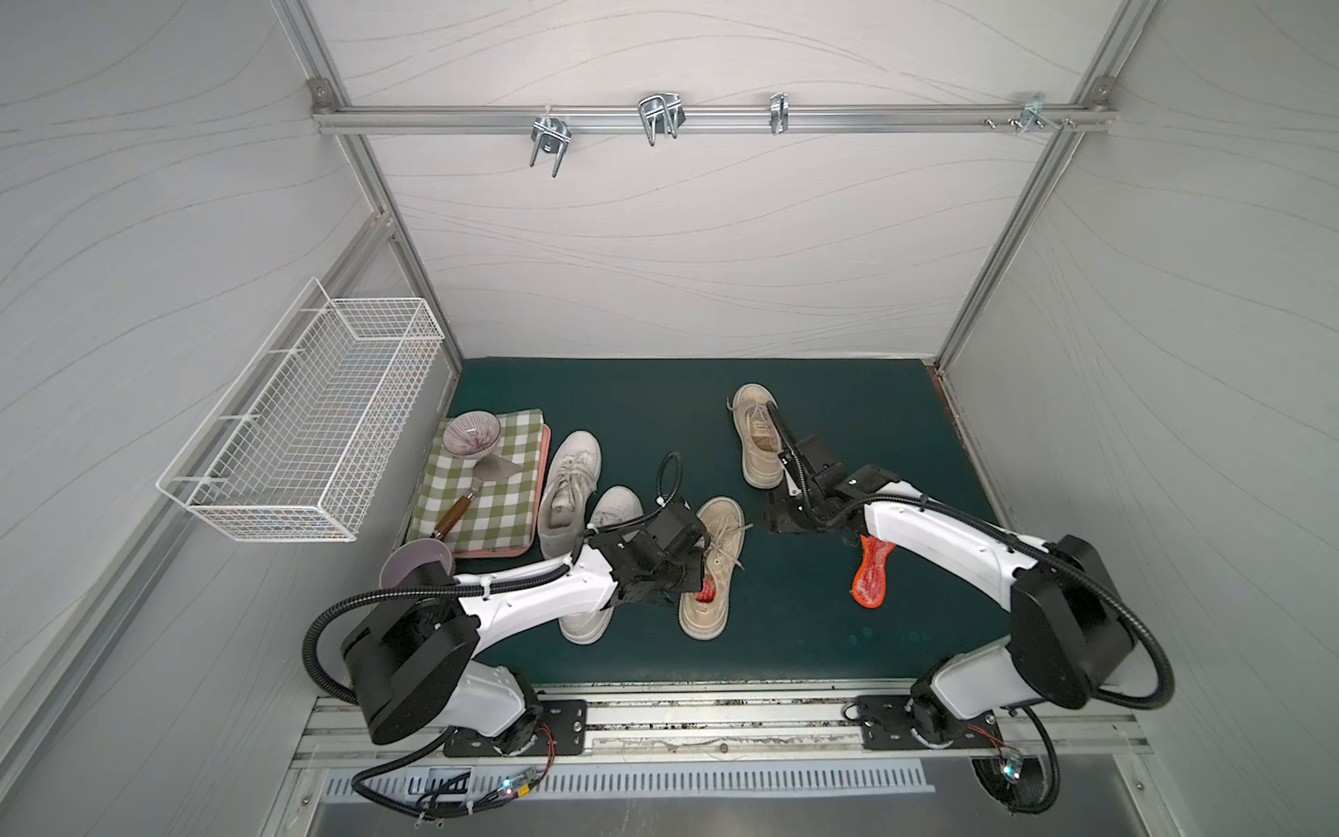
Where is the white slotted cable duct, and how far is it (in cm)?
(511, 783), 69.8 cm
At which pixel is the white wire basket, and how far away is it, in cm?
(296, 447), 69.1 cm
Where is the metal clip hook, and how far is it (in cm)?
(779, 114), 79.6 cm
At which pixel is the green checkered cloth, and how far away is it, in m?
(503, 513), 0.973 m
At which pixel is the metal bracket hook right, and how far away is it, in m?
(1033, 116), 0.775 m
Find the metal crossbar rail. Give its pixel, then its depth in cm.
(325, 119), 78.4 cm
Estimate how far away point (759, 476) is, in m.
0.991
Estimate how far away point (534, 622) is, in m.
0.513
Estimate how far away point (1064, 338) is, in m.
0.886
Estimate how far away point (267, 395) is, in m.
0.653
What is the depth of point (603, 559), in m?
0.598
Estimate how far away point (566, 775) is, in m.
0.716
